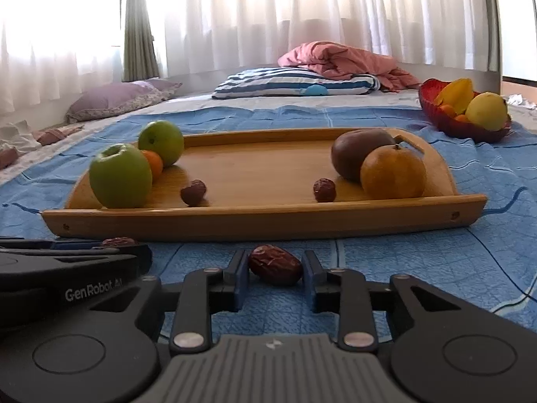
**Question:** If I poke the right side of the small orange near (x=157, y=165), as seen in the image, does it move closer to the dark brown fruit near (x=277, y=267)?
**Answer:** no

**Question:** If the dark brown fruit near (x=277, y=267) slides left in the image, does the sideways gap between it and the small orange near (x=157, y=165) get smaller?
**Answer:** yes

